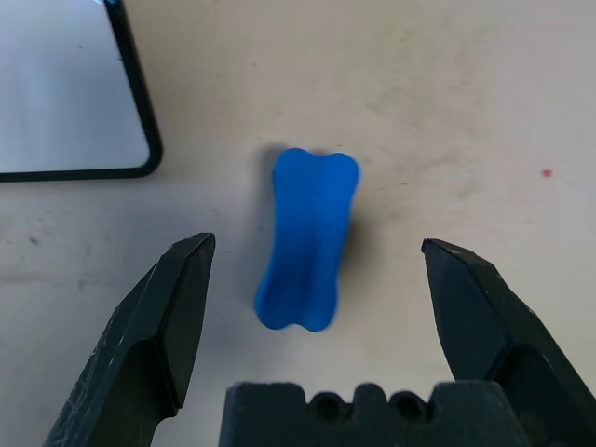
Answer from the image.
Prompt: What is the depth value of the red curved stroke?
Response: Not found.

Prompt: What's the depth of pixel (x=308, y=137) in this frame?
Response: Roughly 15.2 cm.

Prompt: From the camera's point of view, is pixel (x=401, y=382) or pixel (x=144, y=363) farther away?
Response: Pixel (x=401, y=382).

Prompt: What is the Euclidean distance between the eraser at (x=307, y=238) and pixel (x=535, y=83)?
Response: Roughly 11.8 cm.

